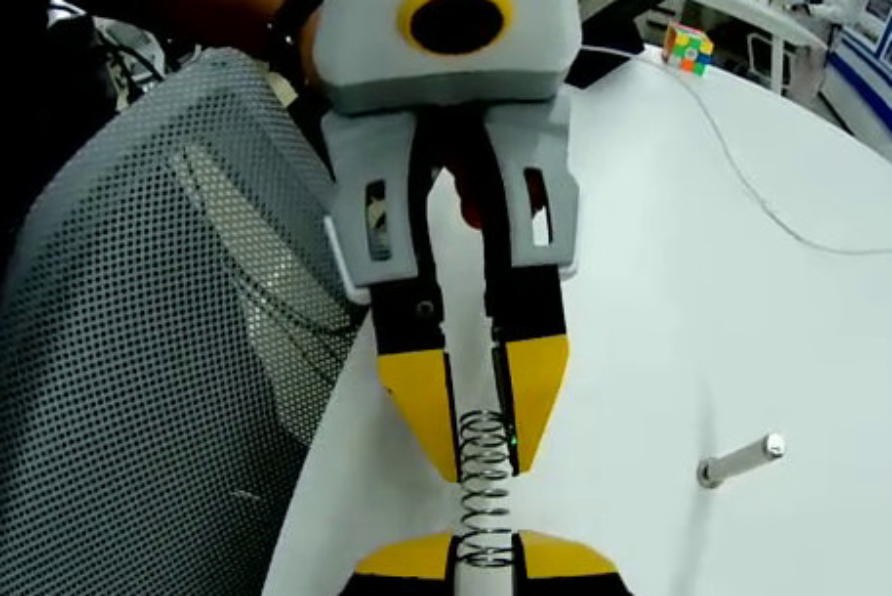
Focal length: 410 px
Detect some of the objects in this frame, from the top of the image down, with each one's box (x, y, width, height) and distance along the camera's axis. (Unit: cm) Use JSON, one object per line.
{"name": "colorful puzzle cube", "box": [662, 23, 52, 51], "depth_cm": 41.0}
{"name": "silver metal cylinder", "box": [697, 432, 88, 57], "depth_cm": 13.6}

